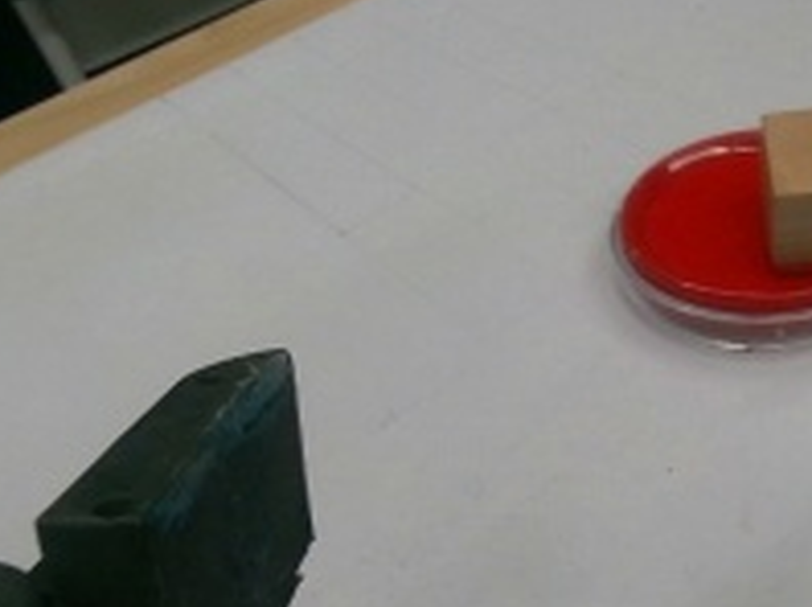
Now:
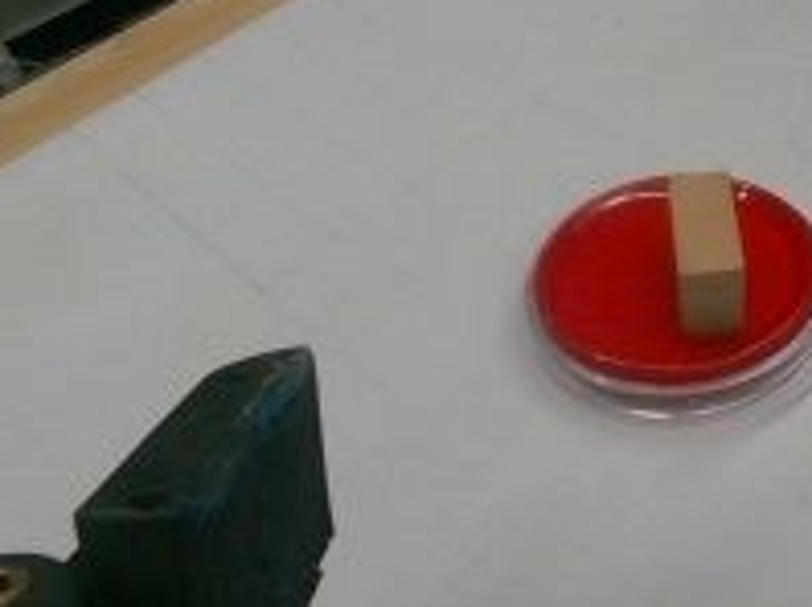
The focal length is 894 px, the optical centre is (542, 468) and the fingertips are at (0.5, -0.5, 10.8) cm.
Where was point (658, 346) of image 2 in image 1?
[746, 280]
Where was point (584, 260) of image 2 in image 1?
[672, 201]
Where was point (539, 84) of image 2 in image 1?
[623, 54]
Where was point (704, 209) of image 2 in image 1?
[799, 142]
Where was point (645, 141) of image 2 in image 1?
[730, 106]
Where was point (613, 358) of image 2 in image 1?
[701, 288]
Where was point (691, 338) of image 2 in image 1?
[781, 270]
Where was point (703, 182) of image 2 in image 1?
[797, 119]
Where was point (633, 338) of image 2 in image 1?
[721, 272]
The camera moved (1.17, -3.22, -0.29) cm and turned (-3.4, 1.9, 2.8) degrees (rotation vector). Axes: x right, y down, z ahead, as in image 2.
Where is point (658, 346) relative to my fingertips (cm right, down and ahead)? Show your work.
Match in image 1: (746, 280)
Lens distortion: small
Corrected for the turn = (746, 280) rotated by (3.4, -1.9, -2.8) degrees = (707, 216)
Shift in y = 216 − 346 = -130 px
Pixels from centre = 216 − 468 = -252 px
Depth = (focal length × move down − pixels from centre × move ahead) ÷ shift = (894 × (-3.22) − (-252) × (-0.29)) ÷ (-130) = (-2878.68 − 73.08) ÷ (-130) = -2951.76 ÷ (-130) = 22.7 cm
Right of the camera = (x − centre x) × depth ÷ focal length = (658 − 542) × 22.7 ÷ 894 = 2.9 cm
Down from the camera = (y − centre y) × depth ÷ focal length = (346 − 468) × 22.7 ÷ 894 = -3.1 cm
From the fingertips = (right, down, depth) − fingertips = (2.9, -3.1, 22.7) − (0.5, -0.5, 10.8) = (2.4, -2.6, 11.9) cm
Would the fingertips close on that exact spot? no
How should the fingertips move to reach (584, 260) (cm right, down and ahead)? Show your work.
Match in image 1: (672, 201)
Lens distortion: small
Corrected for the turn = (672, 201) rotated by (3.4, -1.9, -2.8) degrees = (629, 138)
Shift in y = 138 − 260 = -122 px
Pixels from centre = 138 − 468 = -330 px
Depth = (focal length × move down − pixels from centre × move ahead) ÷ shift = (894 × (-3.22) − (-330) × (-0.29)) ÷ (-122) = (-2878.68 − 95.7) ÷ (-122) = -2974.38 ÷ (-122) = 24.4 cm
Right of the camera = (x − centre x) × depth ÷ focal length = (584 − 542) × 24.4 ÷ 894 = 1.1 cm
Down from the camera = (y − centre y) × depth ÷ focal length = (260 − 468) × 24.4 ÷ 894 = -5.7 cm
From the fingertips = (right, down, depth) − fingertips = (1.1, -5.7, 24.4) − (0.5, -0.5, 10.8) = (0.6, -5.2, 13.6) cm
Would the fingertips close on that exact spot? no
